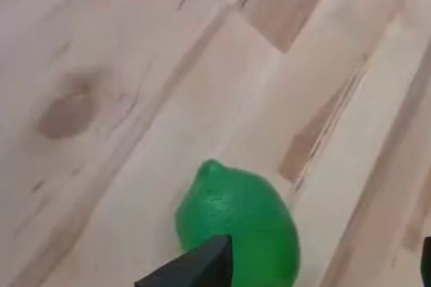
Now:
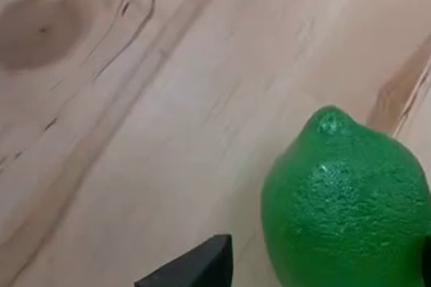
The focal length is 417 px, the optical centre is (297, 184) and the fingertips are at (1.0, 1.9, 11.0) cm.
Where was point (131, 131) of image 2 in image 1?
[126, 173]
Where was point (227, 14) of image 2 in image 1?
[187, 96]
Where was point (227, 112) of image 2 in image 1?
[187, 158]
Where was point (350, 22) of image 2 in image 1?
[270, 95]
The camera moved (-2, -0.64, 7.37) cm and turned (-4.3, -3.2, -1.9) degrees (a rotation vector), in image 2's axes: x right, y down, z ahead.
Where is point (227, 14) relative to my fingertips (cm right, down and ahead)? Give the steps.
Match in image 1: (187, 96)
Lens distortion: small
With the camera's turn undone = (187, 96) rotated by (4.3, 3.2, 1.9) degrees = (213, 61)
Shift in y = 61 - 14 = 47 px
Pixels from centre = 61 - 184 = -123 px
Depth = (focal length × move down - pixels from centre × move ahead) / shift = (417 × (-0.64) - (-123) × 7.37) / 47 = (-266.88 - (-906.51)) / 47 = 639.63 / 47 = 13.6 cm
Right of the camera = (x - centre x) × depth / focal length = (227 - 297) × 13.6 / 417 = -2.3 cm
Down from the camera = (y - centre y) × depth / focal length = (14 - 184) × 13.6 / 417 = -5.5 cm
From the fingertips = (right, down, depth) - fingertips = (-2.3, -5.5, 13.6) - (1.0, 1.9, 11.0) = (-3.3, -7.4, 2.6) cm
Would the fingertips close on that exact spot? no
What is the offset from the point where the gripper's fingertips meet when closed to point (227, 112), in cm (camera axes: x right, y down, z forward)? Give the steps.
Match in image 1: (187, 158)
Lens distortion: small
With the camera's turn undone = (187, 158) rotated by (4.3, 3.2, 1.9) degrees = (212, 124)
Shift in x = 212 - 227 = -15 px
Pixels from centre = 212 - 297 = -85 px
Depth = (focal length × move right - pixels from centre × move ahead) / shift = (417 × (-2) - (-85) × 7.37) / (-15) = (-834 - (-626.45)) / (-15) = -207.55 / (-15) = 13.8 cm
Right of the camera = (x - centre x) × depth / focal length = (227 - 297) × 13.8 / 417 = -2.3 cm
Down from the camera = (y - centre y) × depth / focal length = (112 - 184) × 13.8 / 417 = -2.4 cm
From the fingertips = (right, down, depth) - fingertips = (-2.3, -2.4, 13.8) - (1.0, 1.9, 11.0) = (-3.3, -4.3, 2.8) cm
Would the fingertips close on that exact spot? no
